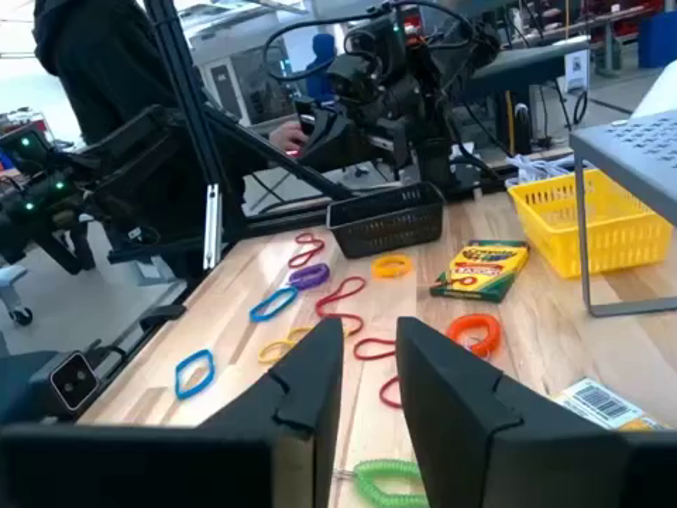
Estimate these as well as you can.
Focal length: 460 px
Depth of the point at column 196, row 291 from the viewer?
649 millimeters from the camera.

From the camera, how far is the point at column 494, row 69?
Maybe 1119 millimeters.

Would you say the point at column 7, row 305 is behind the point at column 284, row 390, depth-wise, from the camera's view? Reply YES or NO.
YES.

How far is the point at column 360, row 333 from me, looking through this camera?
445 millimeters, roughly.

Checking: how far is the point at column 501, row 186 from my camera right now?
Maybe 714 millimeters.

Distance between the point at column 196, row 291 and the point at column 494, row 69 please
Estimated: 898 millimeters.

